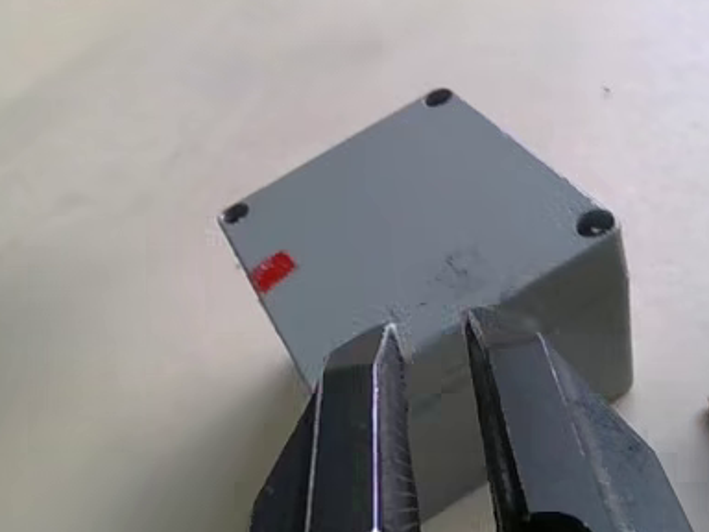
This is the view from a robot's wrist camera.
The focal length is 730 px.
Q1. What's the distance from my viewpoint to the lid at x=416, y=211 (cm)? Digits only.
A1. 16.2

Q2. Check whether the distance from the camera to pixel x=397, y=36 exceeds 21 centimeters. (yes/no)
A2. Yes.

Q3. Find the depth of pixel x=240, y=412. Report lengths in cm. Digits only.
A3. 21.7

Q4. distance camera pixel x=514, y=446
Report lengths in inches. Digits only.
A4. 2.7

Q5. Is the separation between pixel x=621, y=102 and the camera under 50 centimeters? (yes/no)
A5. Yes.

